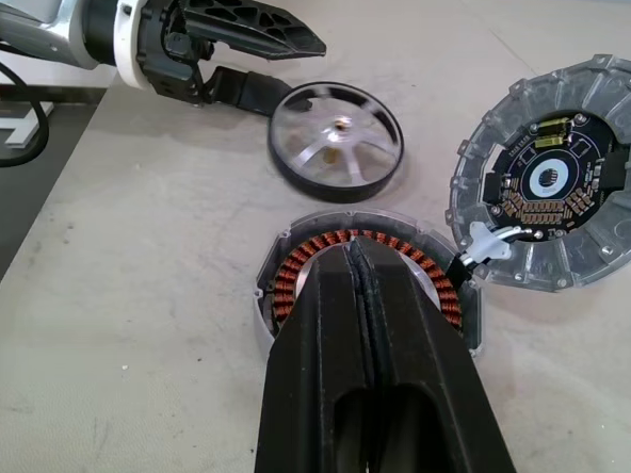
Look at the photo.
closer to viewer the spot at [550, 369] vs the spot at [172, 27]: The spot at [550, 369]
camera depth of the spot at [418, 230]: 7.4 inches
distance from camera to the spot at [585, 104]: 5.7 inches
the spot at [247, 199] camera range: 9.3 inches
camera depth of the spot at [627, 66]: 5.2 inches
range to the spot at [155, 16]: 8.8 inches
